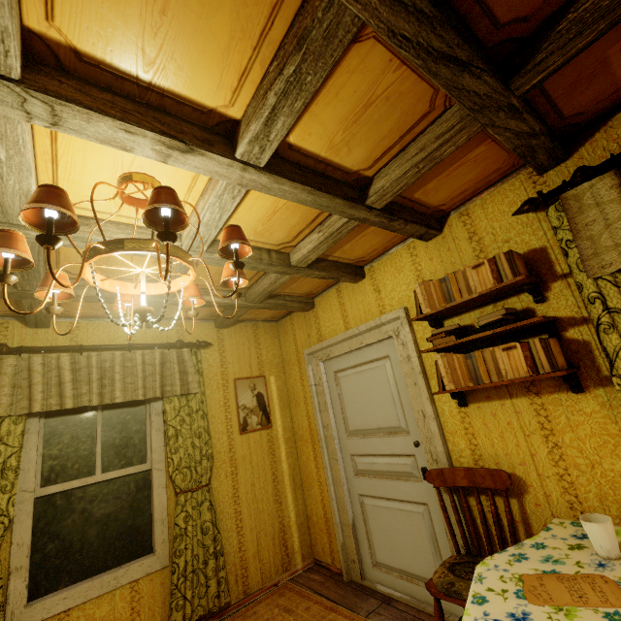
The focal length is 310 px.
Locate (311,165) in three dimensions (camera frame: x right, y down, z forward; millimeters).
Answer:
(8, -787, 1684)

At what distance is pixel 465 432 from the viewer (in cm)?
226

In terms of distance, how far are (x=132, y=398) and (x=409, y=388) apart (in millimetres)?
2524

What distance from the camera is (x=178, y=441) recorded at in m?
3.04

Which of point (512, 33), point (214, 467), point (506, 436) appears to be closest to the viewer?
point (512, 33)

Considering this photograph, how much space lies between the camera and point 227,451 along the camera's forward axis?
3.41 m

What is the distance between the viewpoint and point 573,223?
1641 millimetres

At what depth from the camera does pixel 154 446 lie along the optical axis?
119 inches

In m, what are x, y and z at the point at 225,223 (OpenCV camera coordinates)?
(-0.56, -0.57, 2.04)

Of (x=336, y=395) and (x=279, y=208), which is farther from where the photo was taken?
(x=336, y=395)

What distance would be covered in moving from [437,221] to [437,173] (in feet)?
1.93

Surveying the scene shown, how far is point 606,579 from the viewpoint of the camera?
118 centimetres

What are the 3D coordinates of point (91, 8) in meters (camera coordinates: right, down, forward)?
(-0.65, -0.90, 0.92)

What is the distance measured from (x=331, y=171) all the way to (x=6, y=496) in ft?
10.6

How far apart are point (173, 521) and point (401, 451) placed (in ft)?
7.28

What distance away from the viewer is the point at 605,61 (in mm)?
1407

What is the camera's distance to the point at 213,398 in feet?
11.5

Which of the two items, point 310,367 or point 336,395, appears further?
point 310,367

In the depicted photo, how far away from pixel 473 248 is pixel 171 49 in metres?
2.10

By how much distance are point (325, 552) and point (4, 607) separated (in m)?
2.68

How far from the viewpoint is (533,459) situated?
1929mm

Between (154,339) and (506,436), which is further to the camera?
(154,339)

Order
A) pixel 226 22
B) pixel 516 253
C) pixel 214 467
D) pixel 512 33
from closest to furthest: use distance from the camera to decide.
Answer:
pixel 226 22
pixel 512 33
pixel 516 253
pixel 214 467
